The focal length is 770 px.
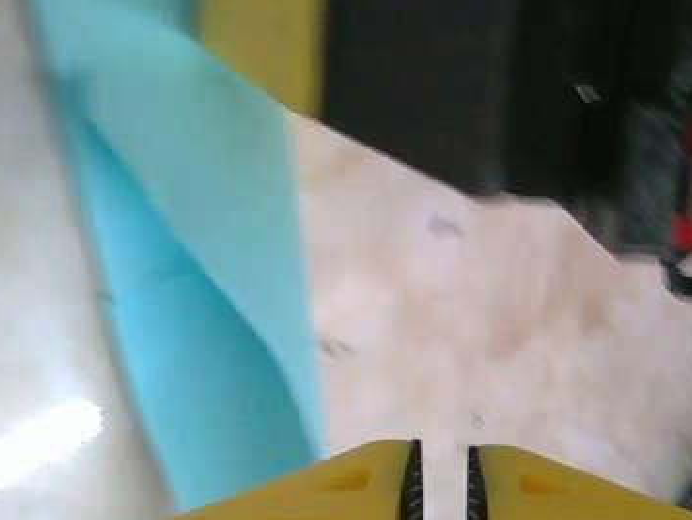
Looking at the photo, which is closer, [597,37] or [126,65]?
[597,37]

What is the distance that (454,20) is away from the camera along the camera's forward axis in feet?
0.394

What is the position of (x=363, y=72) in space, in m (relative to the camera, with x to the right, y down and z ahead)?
(0.003, -0.031, 0.126)

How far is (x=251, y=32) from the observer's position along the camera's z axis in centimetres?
13.8

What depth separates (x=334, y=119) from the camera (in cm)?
12.9

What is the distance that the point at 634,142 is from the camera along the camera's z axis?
0.108 meters

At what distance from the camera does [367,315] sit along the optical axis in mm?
207

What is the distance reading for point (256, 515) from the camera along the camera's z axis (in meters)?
0.075

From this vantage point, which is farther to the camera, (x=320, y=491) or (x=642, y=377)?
(x=642, y=377)

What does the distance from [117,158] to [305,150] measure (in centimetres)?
4.8

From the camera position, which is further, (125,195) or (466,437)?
(466,437)

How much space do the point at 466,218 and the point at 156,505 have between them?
0.391ft

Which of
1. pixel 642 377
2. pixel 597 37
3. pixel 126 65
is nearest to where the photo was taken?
pixel 597 37

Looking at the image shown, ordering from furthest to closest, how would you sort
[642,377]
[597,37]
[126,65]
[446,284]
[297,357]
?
[642,377] > [446,284] > [297,357] > [126,65] > [597,37]

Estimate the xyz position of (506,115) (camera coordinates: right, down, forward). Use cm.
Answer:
(2.7, -2.4, 12.3)

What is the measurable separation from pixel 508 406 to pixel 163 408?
0.144m

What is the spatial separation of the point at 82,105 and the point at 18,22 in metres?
0.017

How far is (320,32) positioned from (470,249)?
12.5cm

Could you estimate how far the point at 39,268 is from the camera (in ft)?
0.465

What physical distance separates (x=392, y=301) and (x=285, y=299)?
0.040m

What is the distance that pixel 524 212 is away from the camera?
0.259 metres

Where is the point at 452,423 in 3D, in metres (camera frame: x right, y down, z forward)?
(0.034, 0.052, 0.246)

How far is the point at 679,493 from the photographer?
0.436 meters
